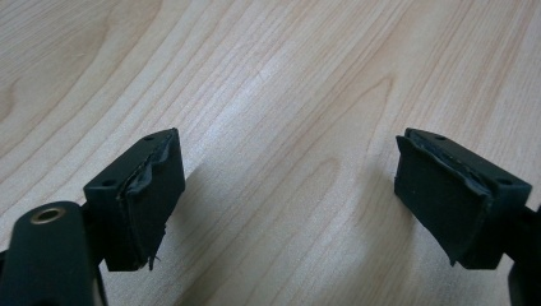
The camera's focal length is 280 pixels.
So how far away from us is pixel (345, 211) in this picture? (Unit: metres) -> 0.097 m
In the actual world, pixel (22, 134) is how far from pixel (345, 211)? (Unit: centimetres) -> 12.9 cm
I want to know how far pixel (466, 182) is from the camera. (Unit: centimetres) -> 6.5 cm
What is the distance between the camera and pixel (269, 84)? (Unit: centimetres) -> 12.0 cm
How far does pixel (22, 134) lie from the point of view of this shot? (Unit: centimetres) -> 10.9 cm
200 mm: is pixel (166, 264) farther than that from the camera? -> no
